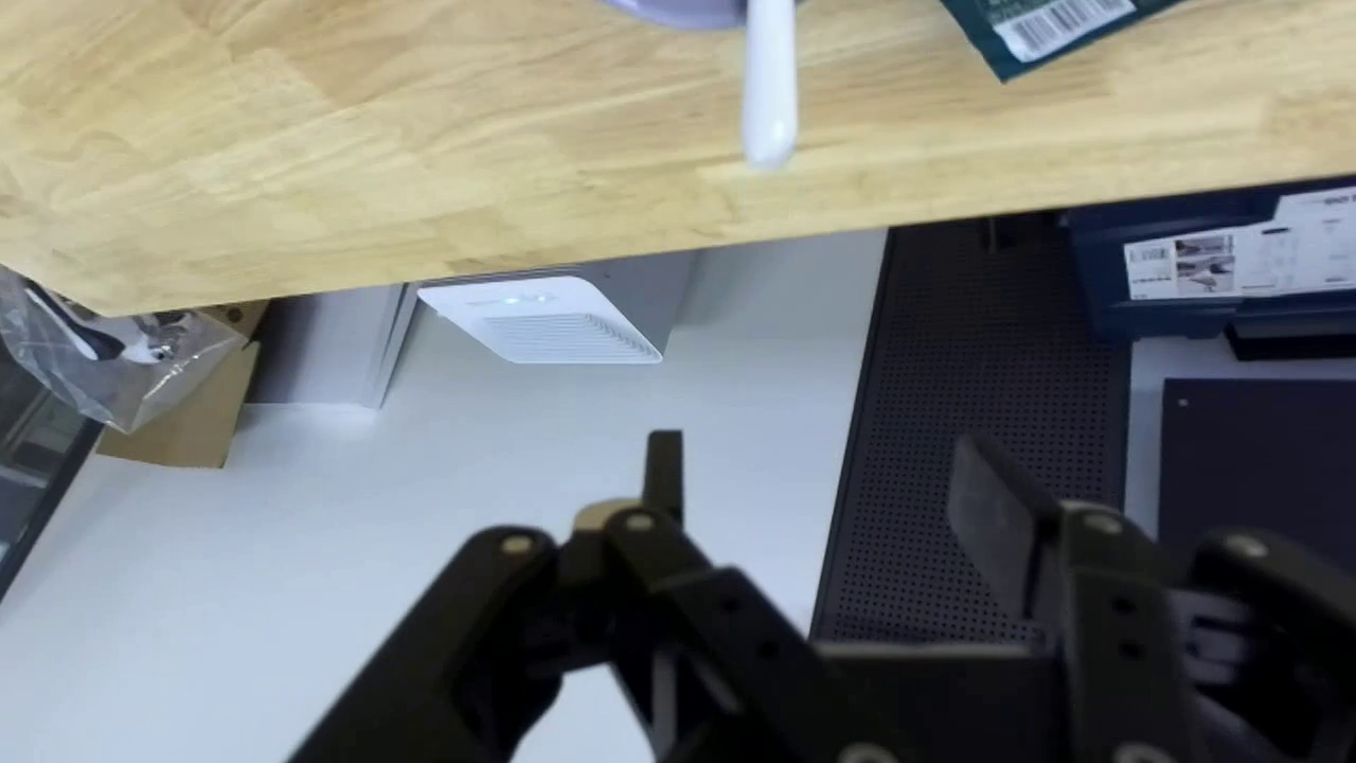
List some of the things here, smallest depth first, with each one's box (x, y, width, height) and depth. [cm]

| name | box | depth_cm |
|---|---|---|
| dark blue toolbox | [1067, 176, 289, 164] | 69.7 |
| black panel | [1159, 379, 197, 194] | 72.1 |
| black perforated panel | [811, 223, 318, 419] | 99.5 |
| white air purifier | [418, 251, 277, 114] | 108.7 |
| cardboard box | [96, 301, 172, 167] | 174.5 |
| clear plastic bag | [0, 268, 246, 165] | 199.5 |
| black panel | [0, 421, 103, 179] | 230.7 |

